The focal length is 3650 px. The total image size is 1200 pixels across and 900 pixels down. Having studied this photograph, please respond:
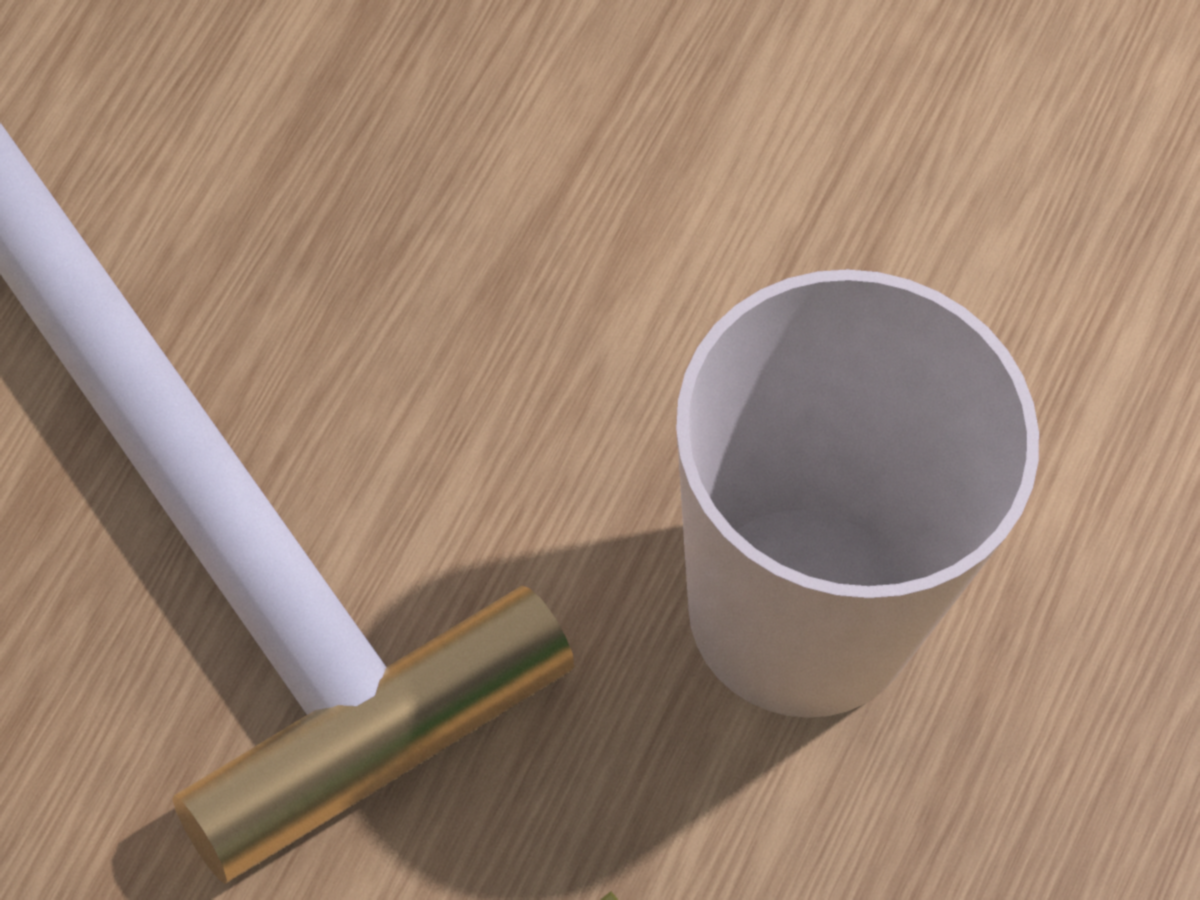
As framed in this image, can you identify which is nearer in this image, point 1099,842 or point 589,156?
point 1099,842

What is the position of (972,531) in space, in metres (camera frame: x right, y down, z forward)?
(0.097, 0.021, 0.950)

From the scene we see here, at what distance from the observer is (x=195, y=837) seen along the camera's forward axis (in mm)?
957

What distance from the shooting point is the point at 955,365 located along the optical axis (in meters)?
0.937

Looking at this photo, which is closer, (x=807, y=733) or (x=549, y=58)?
(x=807, y=733)

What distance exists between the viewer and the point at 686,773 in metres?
0.985

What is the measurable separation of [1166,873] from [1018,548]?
101 millimetres

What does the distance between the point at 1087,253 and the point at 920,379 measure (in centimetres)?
13.4

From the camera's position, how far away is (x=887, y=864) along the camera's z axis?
978mm

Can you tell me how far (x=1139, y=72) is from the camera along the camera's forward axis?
1.094m

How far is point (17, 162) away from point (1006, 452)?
0.297 meters

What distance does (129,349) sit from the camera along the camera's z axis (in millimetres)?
1001

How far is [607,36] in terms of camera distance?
1.086 m

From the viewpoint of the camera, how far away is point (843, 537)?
1015mm

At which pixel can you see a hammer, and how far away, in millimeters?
[263, 572], 974 millimeters

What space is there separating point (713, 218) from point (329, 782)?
216mm

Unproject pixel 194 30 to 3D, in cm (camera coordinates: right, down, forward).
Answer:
(-12.0, -12.4, 107.7)
